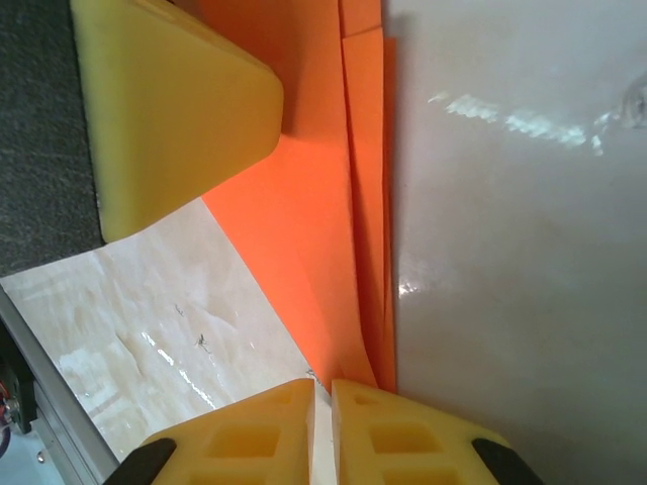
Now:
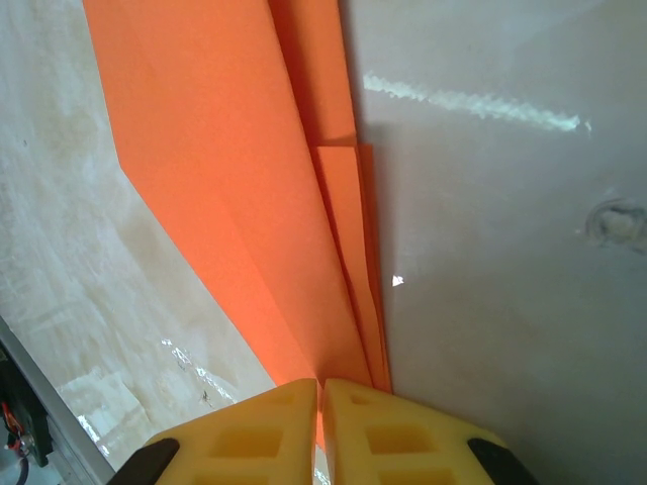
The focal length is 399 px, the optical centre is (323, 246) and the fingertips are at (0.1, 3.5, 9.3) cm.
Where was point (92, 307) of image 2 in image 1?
[91, 257]
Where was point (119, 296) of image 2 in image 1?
[121, 243]
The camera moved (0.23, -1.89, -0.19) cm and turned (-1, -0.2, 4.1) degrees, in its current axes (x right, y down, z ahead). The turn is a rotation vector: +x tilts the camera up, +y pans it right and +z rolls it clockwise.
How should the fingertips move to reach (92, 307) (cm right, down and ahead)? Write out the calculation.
In image 1: (91, 257)
Lens distortion: small
Corrected for the turn = (91, 257) rotated by (1, 0.2, -4.1) degrees = (94, 266)
Parallax in y = 266 − 307 = -41 px
Pixels from centre = 266 − 246 = 20 px
Depth = (focal length × move down − pixels from centre × move ahead) ÷ parallax = (399 × (-1.89) − 20 × (-0.19)) ÷ (-41) = (-754.11 − (-3.8)) ÷ (-41) = -750.31 ÷ (-41) = 18.3 cm
Right of the camera = (x − centre x) × depth ÷ focal length = (92 − 323) × 18.3 ÷ 399 = -10.6 cm
Down from the camera = (y − centre y) × depth ÷ focal length = (307 − 246) × 18.3 ÷ 399 = 2.8 cm
From the fingertips = (right, down, depth) − fingertips = (-10.6, 2.8, 18.3) − (0.1, 3.5, 9.3) = (-10.7, -0.7, 9.0) cm
Would closing now pinch that exact spot? no
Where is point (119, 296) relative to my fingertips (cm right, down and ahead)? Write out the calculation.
In image 1: (121, 243)
Lens distortion: small
Corrected for the turn = (121, 243) rotated by (1, 0.2, -4.1) degrees = (123, 250)
Parallax in y = 250 − 296 = -46 px
Pixels from centre = 250 − 246 = 4 px
Depth = (focal length × move down − pixels from centre × move ahead) ÷ parallax = (399 × (-1.89) − 4 × (-0.19)) ÷ (-46) = (-754.11 − (-0.76)) ÷ (-46) = -753.35 ÷ (-46) = 16.4 cm
Right of the camera = (x − centre x) × depth ÷ focal length = (119 − 323) × 16.4 ÷ 399 = -8.4 cm
Down from the camera = (y − centre y) × depth ÷ focal length = (296 − 246) × 16.4 ÷ 399 = 2.1 cm
From the fingertips = (right, down, depth) − fingertips = (-8.4, 2.1, 16.4) − (0.1, 3.5, 9.3) = (-8.5, -1.4, 7.1) cm
Would closing now pinch that exact spot? no
